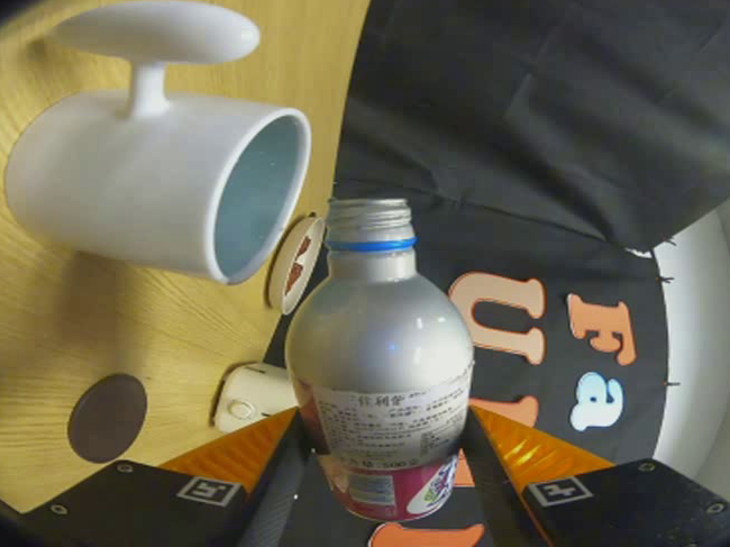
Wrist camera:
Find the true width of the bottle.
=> 5.9 centimeters
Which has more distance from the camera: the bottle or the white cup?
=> The bottle
